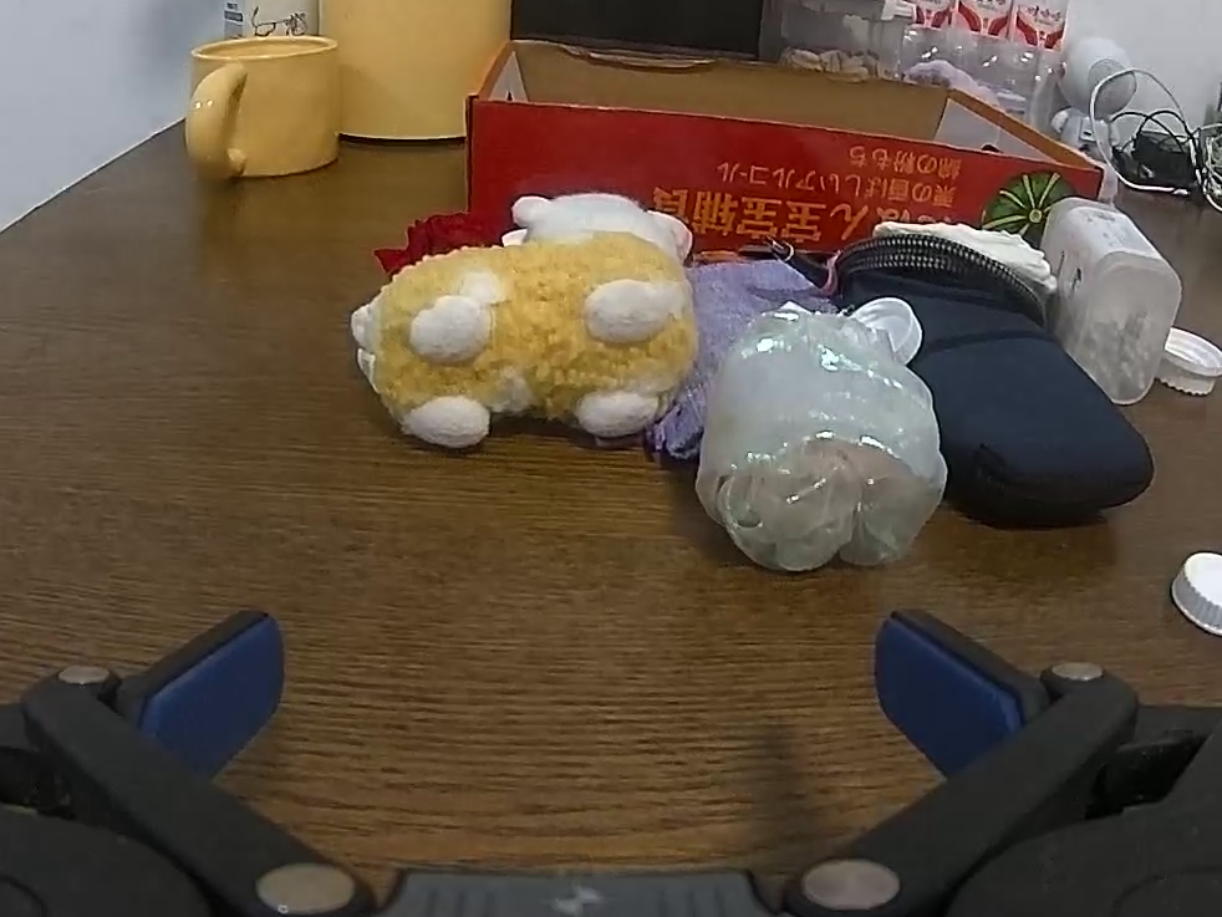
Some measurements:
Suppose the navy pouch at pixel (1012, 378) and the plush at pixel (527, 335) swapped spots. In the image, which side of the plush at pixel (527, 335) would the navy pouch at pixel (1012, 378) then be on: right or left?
Left

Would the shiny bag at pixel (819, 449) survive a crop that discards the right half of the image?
No

